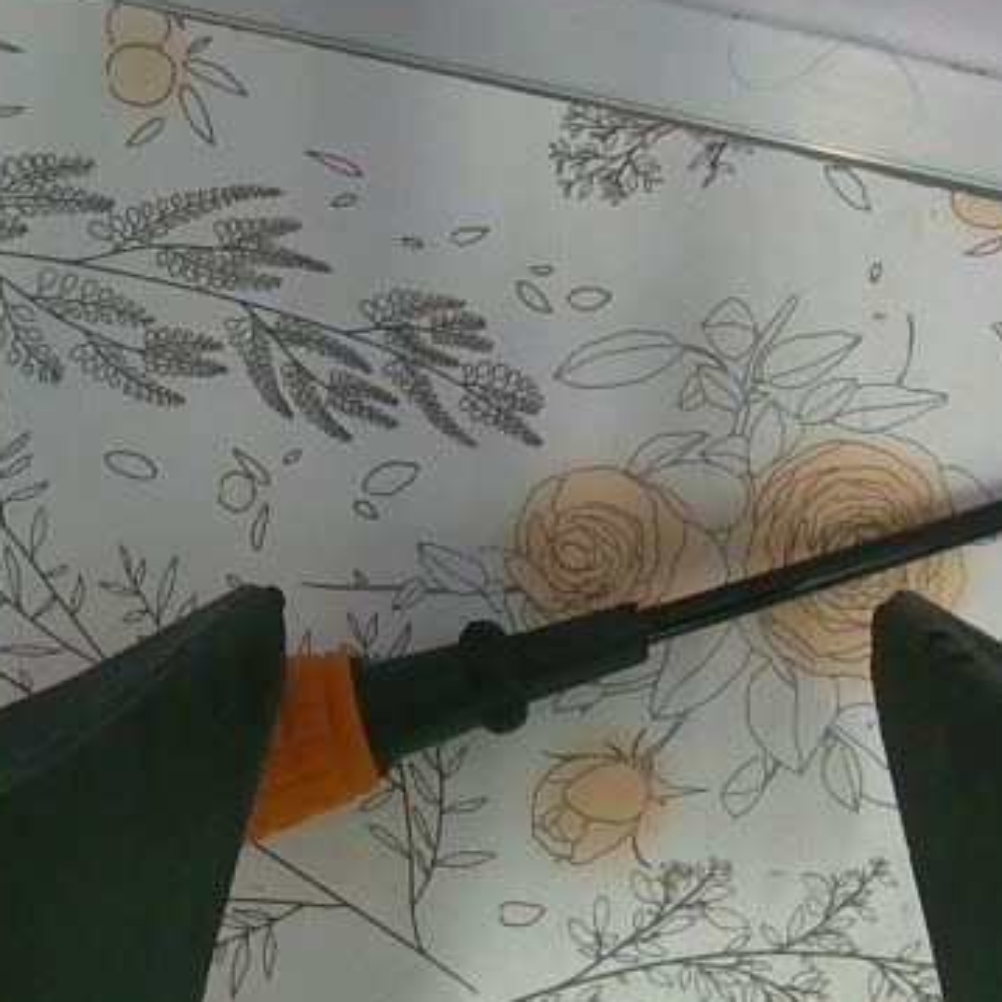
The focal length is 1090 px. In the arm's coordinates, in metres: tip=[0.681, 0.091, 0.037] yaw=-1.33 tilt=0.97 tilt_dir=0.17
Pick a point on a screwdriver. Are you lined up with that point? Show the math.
Screwdriver: pixel (354, 720)
Where the gripper would land, going straight down: (560, 602)
Offset right in the image ≈ -0.028 m
Offset up in the image ≈ -0.015 m
Image right, in the arm's axes = (cos(yaw), sin(yaw)) = (cos(-1.33), sin(-1.33)) = (0.238, -0.971)
Image up, in the arm's axes = (-sin(yaw), cos(yaw)) = (0.971, 0.238)
Move = offset right × image right + offset up × image up = -0.028 × (0.238, -0.971) + (-0.015) × (0.971, 0.238) = (-0.021, 0.024) m
New position = tip + move = (0.681, 0.091) + (-0.021, 0.024) = (0.660, 0.115) m
Length of the move = √((-0.021)² + 0.024²) = 0.032 m
Lined up (within 0.02 m)? 0.032 ≥ 0.02, so no
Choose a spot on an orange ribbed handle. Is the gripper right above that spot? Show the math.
Orange ribbed handle: pixel (317, 765)
Where the gripper would land, going straight down: (560, 602)
Offset right in the image ≈ -0.033 m
Offset up in the image ≈ -0.021 m
Image right, in the arm's axes = (cos(yaw), sin(yaw)) = (cos(-1.33), sin(-1.33)) = (0.238, -0.971)
Image up, in the arm's axes = (-sin(yaw), cos(yaw)) = (0.971, 0.238)
Move = offset right × image right + offset up × image up = -0.033 × (0.238, -0.971) + (-0.021) × (0.971, 0.238) = (-0.028, 0.027) m
New position = tip + move = (0.681, 0.091) + (-0.028, 0.027) = (0.653, 0.118) m
Length of the move = √((-0.028)² + 0.027²) = 0.039 m
Lined up (within 0.02 m)? 0.039 ≥ 0.02, so no
